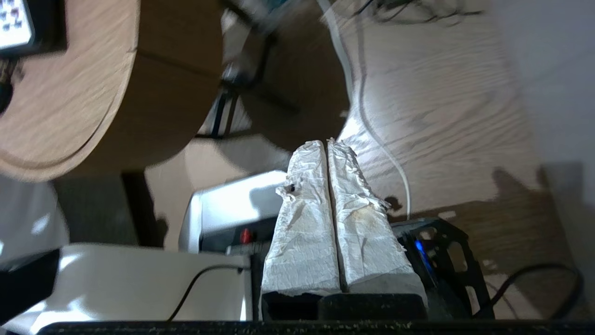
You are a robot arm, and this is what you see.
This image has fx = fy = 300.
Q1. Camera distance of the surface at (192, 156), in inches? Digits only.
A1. 41.5

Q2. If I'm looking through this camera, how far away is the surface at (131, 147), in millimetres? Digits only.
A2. 389

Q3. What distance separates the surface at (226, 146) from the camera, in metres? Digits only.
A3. 1.002

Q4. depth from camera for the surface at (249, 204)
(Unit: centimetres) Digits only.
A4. 66.2

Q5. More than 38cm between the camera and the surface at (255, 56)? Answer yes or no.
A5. yes

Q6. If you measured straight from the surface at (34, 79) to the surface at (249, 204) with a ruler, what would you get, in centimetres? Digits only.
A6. 41.4

